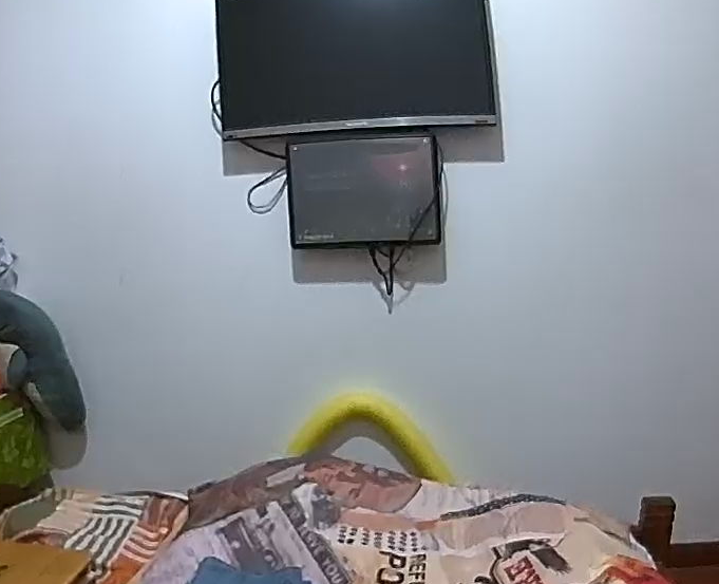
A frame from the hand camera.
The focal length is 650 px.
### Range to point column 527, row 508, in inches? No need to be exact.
36

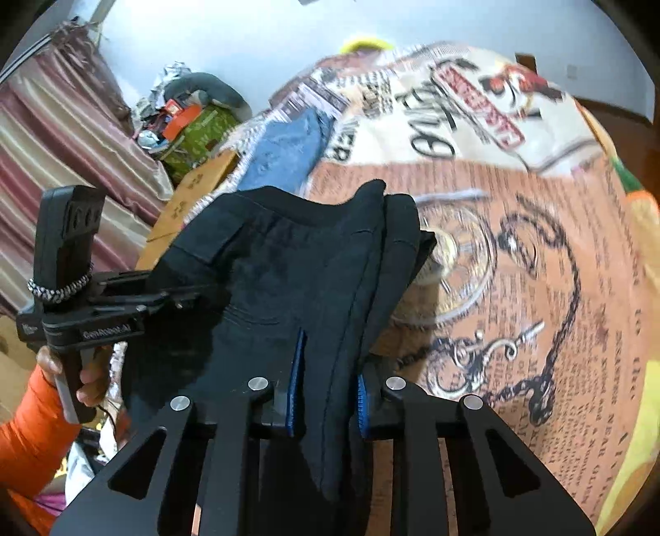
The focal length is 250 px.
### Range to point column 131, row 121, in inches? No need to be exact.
50

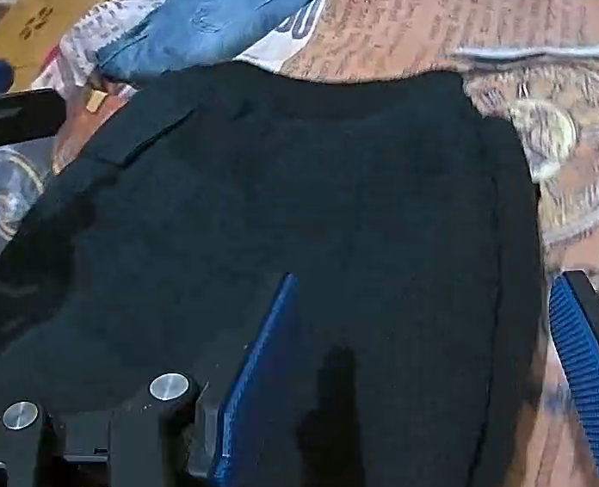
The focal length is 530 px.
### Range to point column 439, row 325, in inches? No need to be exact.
6

